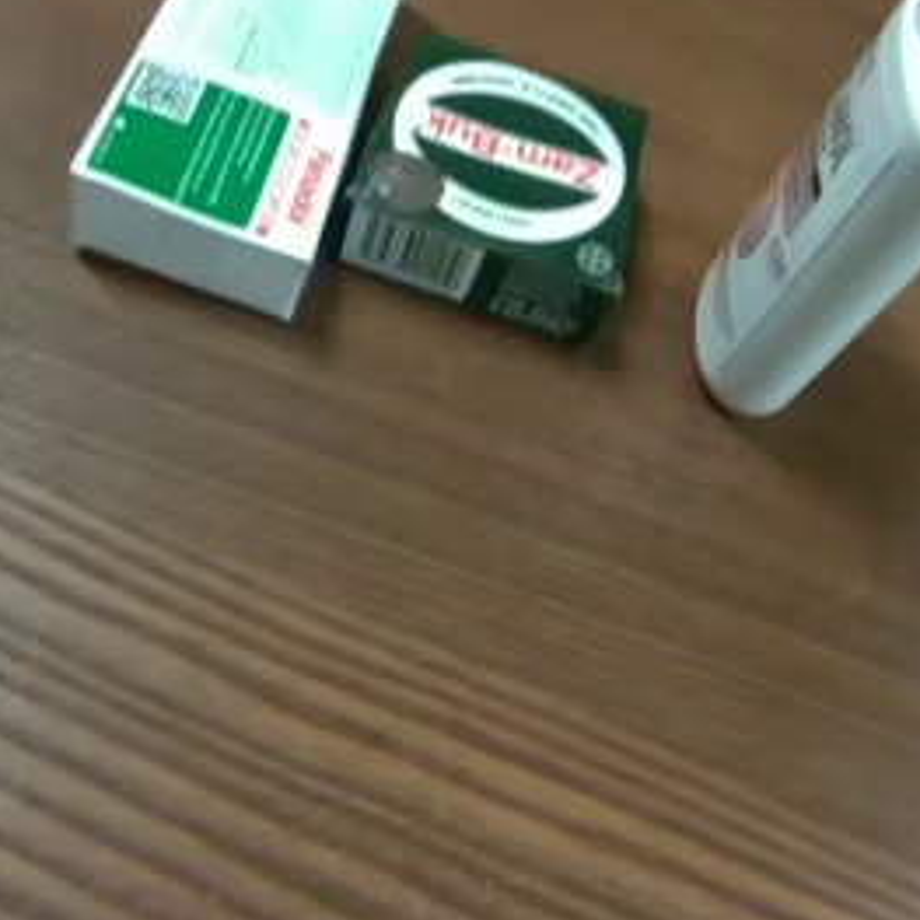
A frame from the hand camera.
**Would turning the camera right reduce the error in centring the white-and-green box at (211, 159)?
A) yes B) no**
B

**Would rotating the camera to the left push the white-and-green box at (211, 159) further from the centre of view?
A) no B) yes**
A

